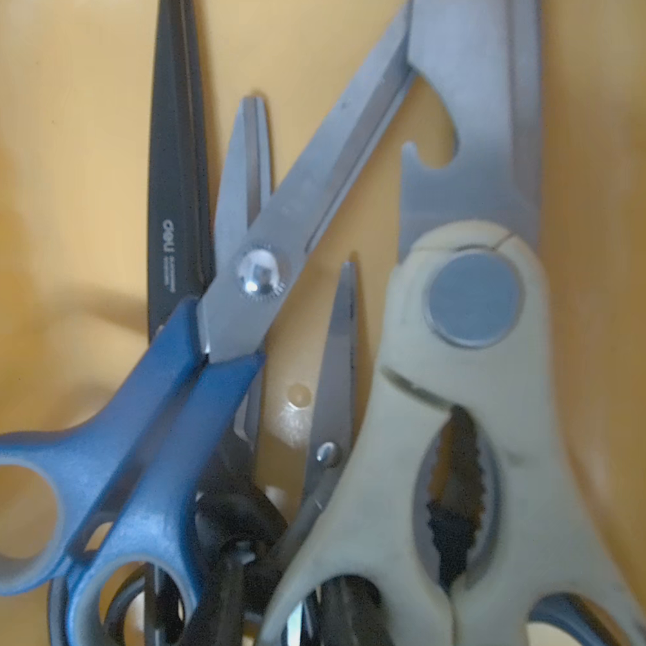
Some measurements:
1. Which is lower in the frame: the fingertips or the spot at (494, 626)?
the spot at (494, 626)
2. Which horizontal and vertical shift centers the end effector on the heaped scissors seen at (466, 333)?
right: 2.9 centimetres and up: 5.5 centimetres
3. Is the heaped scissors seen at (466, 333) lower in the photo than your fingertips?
no
